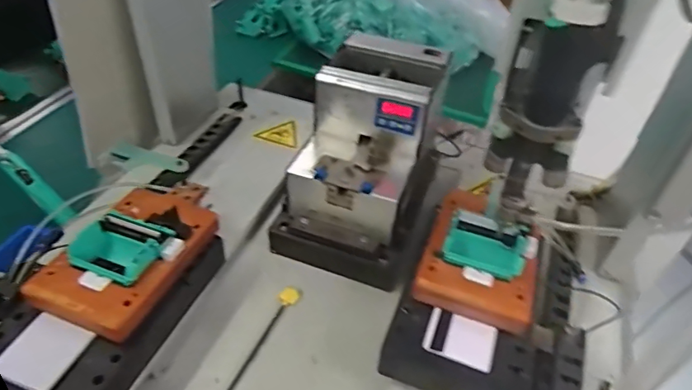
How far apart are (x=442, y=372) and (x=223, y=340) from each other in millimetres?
214

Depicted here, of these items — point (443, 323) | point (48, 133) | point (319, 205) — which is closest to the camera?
point (443, 323)

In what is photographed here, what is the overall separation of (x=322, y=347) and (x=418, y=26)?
865 millimetres

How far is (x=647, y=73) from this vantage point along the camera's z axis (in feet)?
2.007

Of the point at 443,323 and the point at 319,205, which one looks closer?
the point at 443,323

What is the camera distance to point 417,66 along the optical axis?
0.571m

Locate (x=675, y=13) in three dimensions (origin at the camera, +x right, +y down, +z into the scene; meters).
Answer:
(0.368, -0.202, 0.560)

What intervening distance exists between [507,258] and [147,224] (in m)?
0.333

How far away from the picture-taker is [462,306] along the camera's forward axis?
432 millimetres

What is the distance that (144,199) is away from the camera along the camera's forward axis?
505 mm

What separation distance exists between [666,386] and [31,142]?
260.1 centimetres

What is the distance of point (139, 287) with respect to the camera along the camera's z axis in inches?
16.29

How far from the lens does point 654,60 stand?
0.599 m

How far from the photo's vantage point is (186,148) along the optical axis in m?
0.698

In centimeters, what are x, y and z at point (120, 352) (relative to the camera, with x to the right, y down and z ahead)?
(-18.1, 12.6, 39.4)

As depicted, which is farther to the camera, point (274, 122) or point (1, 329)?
point (274, 122)

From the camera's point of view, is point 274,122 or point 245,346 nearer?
point 245,346

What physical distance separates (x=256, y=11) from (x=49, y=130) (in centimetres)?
59.3

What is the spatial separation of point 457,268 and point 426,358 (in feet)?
0.279

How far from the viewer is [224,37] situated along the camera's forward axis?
128.7 cm

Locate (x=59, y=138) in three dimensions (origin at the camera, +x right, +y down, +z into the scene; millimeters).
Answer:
(-572, -113, 987)

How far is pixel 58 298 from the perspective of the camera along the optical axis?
15.69 inches

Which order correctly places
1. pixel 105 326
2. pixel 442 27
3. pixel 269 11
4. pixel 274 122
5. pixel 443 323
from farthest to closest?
1. pixel 269 11
2. pixel 442 27
3. pixel 274 122
4. pixel 443 323
5. pixel 105 326
